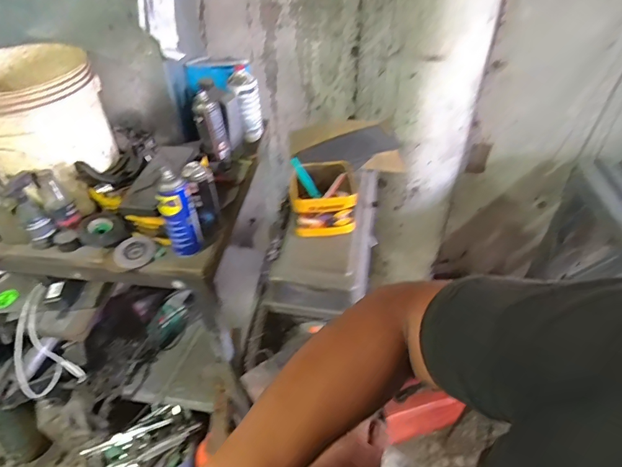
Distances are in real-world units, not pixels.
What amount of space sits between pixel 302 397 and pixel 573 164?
129.1 cm

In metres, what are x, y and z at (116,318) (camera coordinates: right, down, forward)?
(-0.692, 0.301, 1.437)

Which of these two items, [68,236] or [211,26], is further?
[211,26]

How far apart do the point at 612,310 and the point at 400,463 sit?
141.7cm

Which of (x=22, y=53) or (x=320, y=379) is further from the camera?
(x=22, y=53)

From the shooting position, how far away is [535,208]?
1534 millimetres

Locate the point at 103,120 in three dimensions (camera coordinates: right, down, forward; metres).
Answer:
(-0.510, -0.277, 0.991)

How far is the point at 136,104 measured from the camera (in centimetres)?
112.9

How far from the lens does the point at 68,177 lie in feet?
2.941

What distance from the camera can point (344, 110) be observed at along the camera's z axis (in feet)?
4.967

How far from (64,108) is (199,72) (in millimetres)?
415

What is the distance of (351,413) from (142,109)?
1058mm

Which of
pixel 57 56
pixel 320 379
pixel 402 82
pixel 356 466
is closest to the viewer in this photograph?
pixel 320 379

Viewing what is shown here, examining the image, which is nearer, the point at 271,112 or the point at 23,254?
the point at 23,254

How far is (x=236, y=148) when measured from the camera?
118.3 centimetres

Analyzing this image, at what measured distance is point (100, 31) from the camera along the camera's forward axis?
99.7 centimetres

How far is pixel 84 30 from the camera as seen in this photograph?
101.0 centimetres

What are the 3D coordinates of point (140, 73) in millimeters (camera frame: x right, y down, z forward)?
(-453, -422, 1075)

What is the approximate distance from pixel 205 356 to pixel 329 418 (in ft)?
3.779

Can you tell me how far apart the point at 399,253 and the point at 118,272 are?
1122 mm

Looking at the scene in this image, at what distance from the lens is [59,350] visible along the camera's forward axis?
51.43 inches

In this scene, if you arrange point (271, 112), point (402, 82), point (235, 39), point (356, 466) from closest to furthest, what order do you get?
point (356, 466) → point (402, 82) → point (235, 39) → point (271, 112)

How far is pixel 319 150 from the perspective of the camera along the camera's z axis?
3.682 ft
